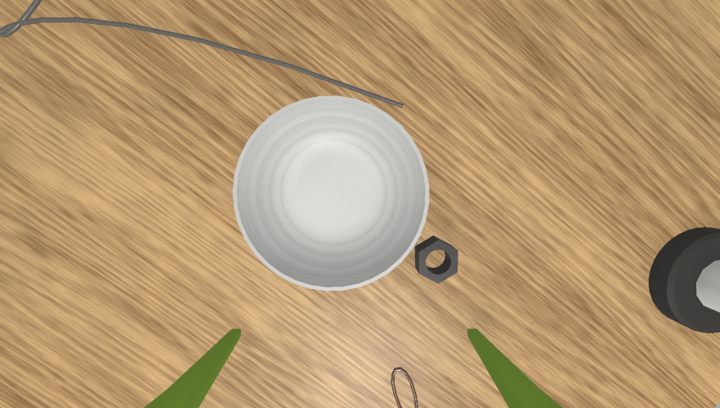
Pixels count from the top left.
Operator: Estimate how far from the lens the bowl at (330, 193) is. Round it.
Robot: ~27 centimeters
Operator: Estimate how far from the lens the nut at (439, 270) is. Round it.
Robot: ~28 centimeters
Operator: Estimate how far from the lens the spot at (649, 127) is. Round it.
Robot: ~28 centimeters
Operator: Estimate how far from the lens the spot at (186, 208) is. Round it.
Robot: ~27 centimeters
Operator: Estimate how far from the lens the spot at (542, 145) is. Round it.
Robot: ~28 centimeters
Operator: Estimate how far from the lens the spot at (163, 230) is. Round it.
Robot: ~28 centimeters
